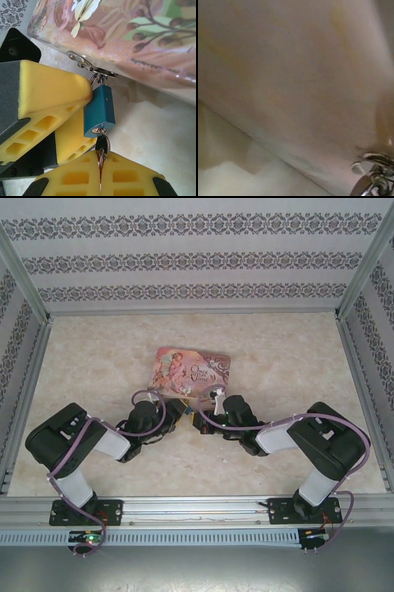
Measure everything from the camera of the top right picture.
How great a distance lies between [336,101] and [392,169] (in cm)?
3.1

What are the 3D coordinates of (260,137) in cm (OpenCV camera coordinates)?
(-1.2, 1.4, 12.0)

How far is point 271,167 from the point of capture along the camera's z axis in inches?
5.56

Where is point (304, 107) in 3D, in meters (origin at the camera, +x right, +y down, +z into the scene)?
(0.002, 0.002, 0.078)

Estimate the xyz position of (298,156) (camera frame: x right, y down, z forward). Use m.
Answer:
(0.001, 0.022, 0.126)

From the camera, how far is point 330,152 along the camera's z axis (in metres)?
0.104

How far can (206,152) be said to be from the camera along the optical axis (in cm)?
11.0

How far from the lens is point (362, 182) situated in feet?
0.291

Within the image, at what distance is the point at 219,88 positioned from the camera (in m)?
0.088

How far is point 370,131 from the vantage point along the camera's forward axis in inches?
2.92

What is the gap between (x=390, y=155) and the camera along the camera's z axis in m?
0.084

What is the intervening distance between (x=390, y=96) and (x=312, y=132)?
0.039 m

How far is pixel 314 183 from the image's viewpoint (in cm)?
17.4

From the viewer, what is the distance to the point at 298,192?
6.36 inches
